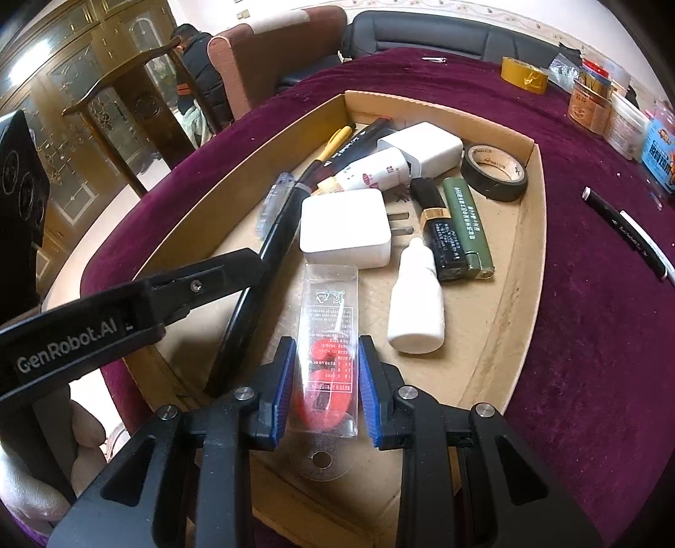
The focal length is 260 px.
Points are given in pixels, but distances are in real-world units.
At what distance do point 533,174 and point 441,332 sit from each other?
0.508 feet

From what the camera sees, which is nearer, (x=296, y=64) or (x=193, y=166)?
(x=193, y=166)

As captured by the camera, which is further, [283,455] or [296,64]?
[296,64]

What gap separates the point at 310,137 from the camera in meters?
0.217

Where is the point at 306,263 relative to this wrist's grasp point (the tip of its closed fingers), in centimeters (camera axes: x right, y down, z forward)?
(-1.1, -4.4, 1.5)

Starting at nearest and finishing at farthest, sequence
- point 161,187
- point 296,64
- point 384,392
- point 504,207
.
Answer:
1. point 384,392
2. point 504,207
3. point 161,187
4. point 296,64

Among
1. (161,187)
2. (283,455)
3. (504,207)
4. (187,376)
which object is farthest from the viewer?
(161,187)

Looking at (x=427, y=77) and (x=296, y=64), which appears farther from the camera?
(x=296, y=64)

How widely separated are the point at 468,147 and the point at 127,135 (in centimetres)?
288.4

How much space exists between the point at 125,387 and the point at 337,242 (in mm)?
177

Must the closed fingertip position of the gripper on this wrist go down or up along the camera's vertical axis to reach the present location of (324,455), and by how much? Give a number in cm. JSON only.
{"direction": "down", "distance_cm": 4.8}

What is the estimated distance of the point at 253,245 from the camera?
178mm

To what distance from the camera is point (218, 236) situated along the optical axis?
0.183 m

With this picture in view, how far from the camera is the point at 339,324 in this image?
0.113m

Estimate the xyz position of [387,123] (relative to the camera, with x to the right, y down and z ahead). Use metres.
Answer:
(0.062, -0.150, 0.216)

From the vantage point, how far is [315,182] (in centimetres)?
17.7

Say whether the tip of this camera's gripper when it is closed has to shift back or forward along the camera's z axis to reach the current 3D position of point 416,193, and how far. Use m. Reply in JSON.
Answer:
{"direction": "forward", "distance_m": 0.026}

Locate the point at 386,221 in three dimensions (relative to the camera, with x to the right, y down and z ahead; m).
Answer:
(0.034, -0.031, 0.136)

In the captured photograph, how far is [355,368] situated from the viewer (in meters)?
0.103

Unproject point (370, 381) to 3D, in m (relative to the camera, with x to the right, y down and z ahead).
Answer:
(0.016, 0.036, 0.083)

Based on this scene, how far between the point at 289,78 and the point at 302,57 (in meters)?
0.210

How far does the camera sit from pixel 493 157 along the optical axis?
0.170 metres

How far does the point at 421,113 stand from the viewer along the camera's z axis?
191 millimetres

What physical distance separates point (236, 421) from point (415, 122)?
0.844 ft

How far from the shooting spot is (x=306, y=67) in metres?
1.055

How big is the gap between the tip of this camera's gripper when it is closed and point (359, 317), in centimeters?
2.4

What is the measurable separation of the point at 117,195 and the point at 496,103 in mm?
2775
